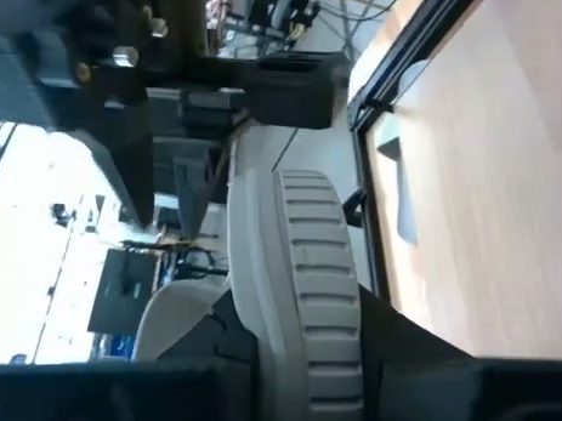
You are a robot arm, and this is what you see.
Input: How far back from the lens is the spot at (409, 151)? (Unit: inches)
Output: ~13.4 inches
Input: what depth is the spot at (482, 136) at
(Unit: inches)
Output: ~10.5 inches
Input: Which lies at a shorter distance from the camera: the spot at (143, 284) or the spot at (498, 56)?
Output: The spot at (498, 56)
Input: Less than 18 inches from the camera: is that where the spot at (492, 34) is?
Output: Yes
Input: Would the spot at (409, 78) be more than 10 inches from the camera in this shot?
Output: Yes
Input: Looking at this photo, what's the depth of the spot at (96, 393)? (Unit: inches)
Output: ~1.4 inches
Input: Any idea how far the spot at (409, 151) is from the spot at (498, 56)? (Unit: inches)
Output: ~3.8 inches
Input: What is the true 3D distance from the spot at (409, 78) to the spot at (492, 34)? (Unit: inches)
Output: ~13.7 inches
